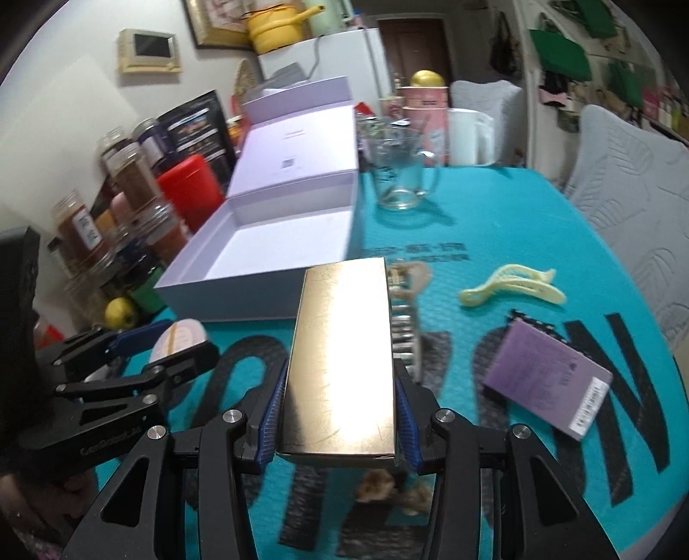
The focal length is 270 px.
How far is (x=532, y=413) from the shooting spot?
0.134 meters

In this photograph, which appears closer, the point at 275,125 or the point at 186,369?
the point at 186,369

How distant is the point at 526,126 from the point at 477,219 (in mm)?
1918

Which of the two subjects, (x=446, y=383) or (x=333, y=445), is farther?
(x=446, y=383)

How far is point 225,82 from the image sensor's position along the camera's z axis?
68.0cm

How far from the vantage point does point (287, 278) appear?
0.215 meters

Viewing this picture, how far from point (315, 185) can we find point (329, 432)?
1.168 ft

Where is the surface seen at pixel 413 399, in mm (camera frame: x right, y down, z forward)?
(26, 36, 85)

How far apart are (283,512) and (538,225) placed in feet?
1.331

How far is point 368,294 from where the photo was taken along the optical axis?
0.126 m

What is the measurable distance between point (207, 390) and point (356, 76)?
1144 millimetres

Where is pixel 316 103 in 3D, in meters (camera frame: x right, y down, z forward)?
(-0.044, -0.382, 0.432)

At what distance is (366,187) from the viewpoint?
0.428 m

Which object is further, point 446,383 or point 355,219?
point 355,219

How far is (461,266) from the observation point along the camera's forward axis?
0.251m

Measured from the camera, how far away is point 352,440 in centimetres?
8.3

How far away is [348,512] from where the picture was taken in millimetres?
121

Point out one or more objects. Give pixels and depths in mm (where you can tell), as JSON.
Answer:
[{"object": "clear hair clip", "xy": [405, 302]}, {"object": "teal table", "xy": [495, 224], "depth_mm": 289}, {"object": "gold rectangular box", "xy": [345, 358], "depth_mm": 107}, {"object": "purple card", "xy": [547, 379], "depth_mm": 126}, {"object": "cream hair clip", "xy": [513, 289], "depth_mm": 206}]
